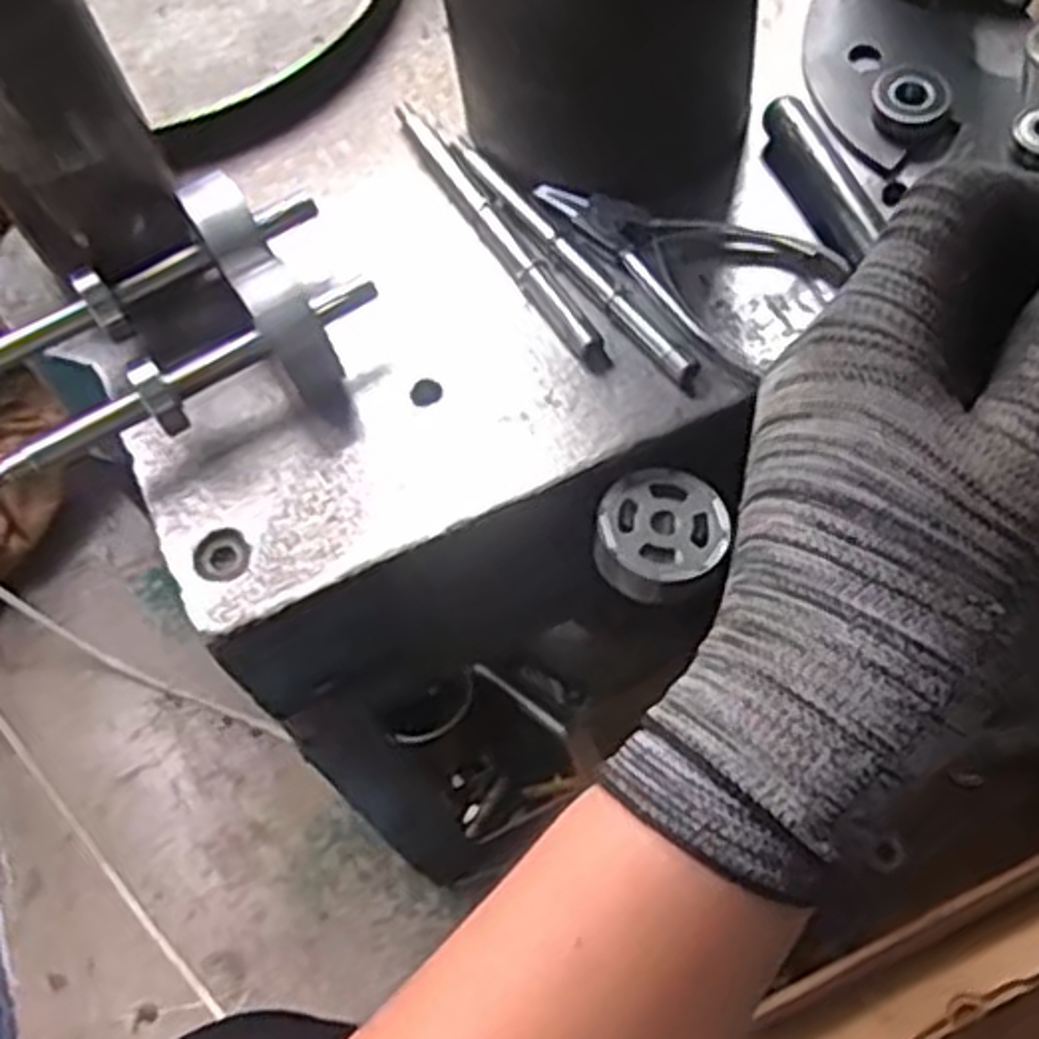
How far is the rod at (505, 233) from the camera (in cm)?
50.4
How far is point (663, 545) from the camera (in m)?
0.457
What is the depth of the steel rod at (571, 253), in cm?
49.6
